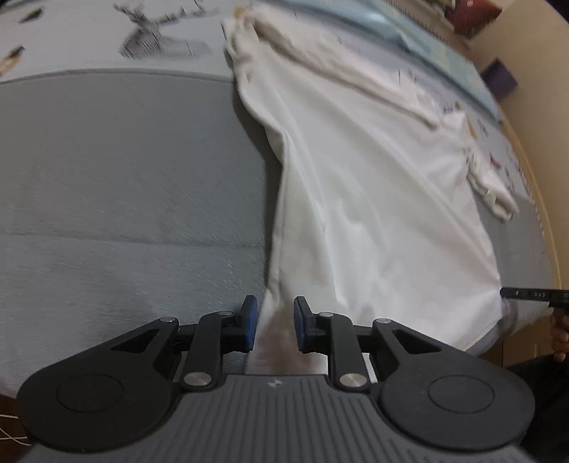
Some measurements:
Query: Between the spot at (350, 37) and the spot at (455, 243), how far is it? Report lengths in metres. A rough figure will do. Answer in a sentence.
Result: The Euclidean distance from the spot at (455, 243) to the spot at (350, 37) measures 0.44 m.
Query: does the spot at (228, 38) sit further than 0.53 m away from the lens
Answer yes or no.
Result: No
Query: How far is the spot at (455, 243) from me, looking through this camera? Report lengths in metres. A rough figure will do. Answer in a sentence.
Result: The camera sees the spot at (455, 243) at a depth of 0.31 m.
